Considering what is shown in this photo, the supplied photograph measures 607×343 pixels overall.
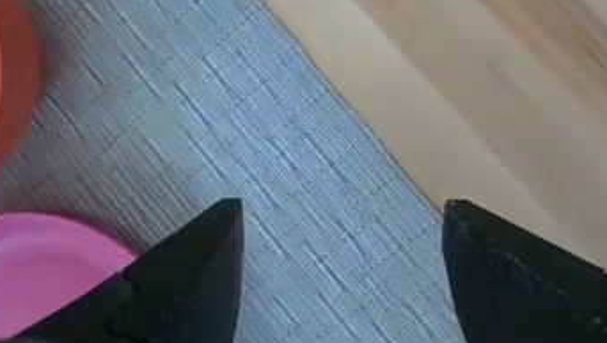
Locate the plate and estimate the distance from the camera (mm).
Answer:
(6,287), 339 mm

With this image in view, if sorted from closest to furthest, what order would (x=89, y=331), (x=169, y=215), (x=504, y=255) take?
(x=89, y=331) < (x=504, y=255) < (x=169, y=215)

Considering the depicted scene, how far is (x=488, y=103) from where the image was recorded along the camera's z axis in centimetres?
28.0

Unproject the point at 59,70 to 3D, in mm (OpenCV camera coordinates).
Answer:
(-136, -56, 313)

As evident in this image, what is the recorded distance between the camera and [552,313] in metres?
0.072

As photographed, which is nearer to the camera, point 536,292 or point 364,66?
point 536,292

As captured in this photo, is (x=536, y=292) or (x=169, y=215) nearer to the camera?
(x=536, y=292)

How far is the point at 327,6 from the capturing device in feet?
0.934

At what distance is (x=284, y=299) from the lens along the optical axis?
314 millimetres

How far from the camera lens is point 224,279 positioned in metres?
0.090

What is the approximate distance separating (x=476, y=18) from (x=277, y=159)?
0.398ft

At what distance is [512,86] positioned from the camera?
0.277 meters

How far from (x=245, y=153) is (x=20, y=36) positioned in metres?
0.123

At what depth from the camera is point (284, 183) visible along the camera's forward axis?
304 millimetres

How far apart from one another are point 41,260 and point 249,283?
0.123 meters

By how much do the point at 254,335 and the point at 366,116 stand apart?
0.133 m

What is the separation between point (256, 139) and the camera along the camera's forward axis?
302mm

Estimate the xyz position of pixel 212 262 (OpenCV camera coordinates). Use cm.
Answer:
(-1.3, 1.2, 8.1)
